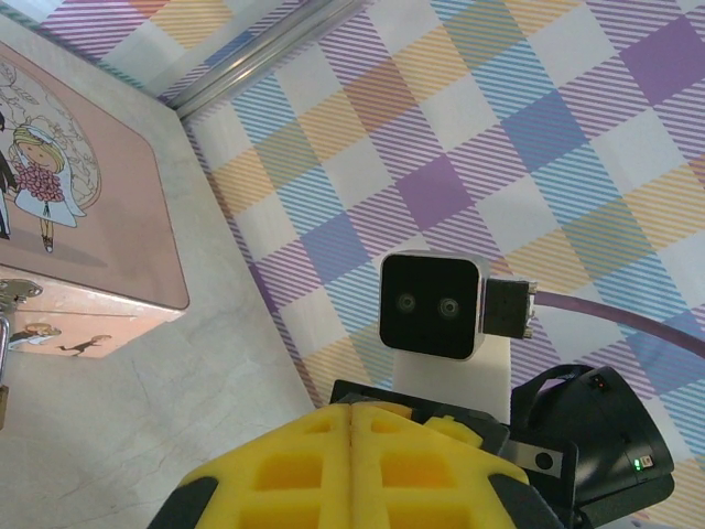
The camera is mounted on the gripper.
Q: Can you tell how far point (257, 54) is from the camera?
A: About 70.1 cm from the camera.
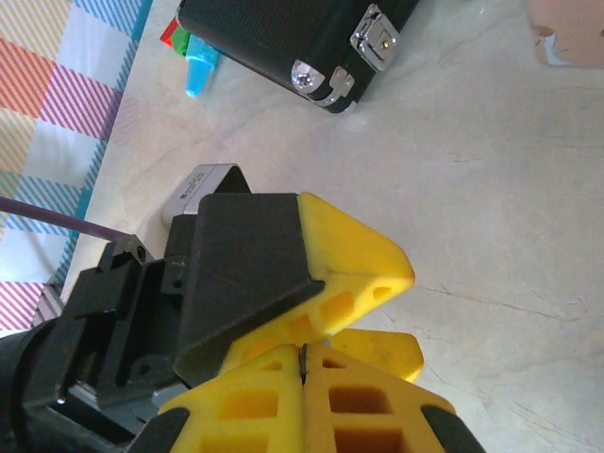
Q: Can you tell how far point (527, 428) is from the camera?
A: About 18.4 cm from the camera.
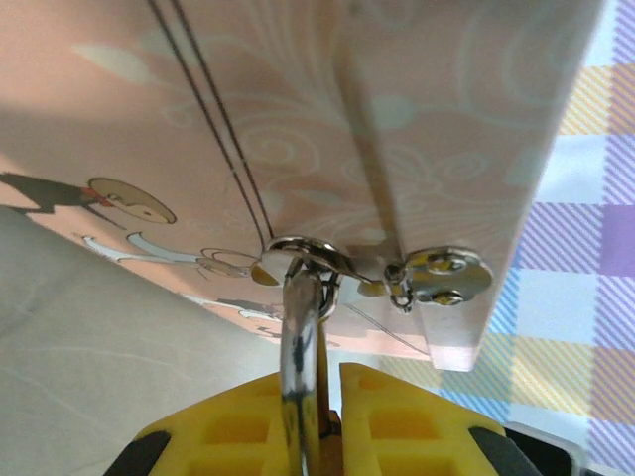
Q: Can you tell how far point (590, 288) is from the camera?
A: About 48.3 cm from the camera.
